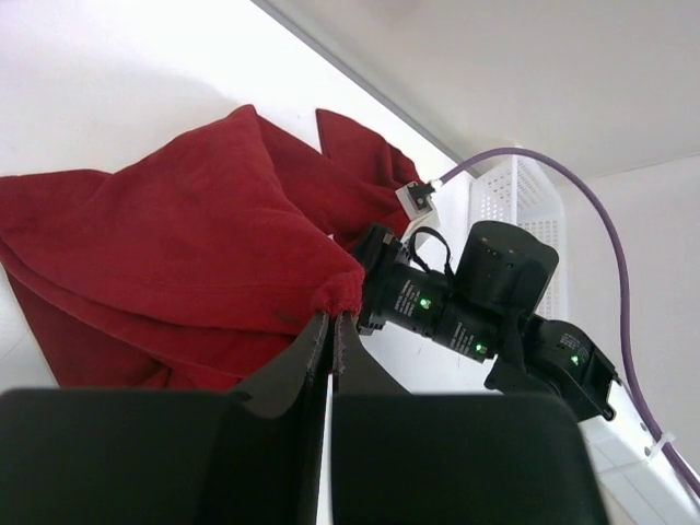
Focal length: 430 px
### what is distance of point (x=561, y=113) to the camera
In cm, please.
67.9

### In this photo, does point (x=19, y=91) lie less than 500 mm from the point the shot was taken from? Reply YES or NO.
YES

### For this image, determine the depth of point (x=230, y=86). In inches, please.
17.4

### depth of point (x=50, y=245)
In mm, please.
286

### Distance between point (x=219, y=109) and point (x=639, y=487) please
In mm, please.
492

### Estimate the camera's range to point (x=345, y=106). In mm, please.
577

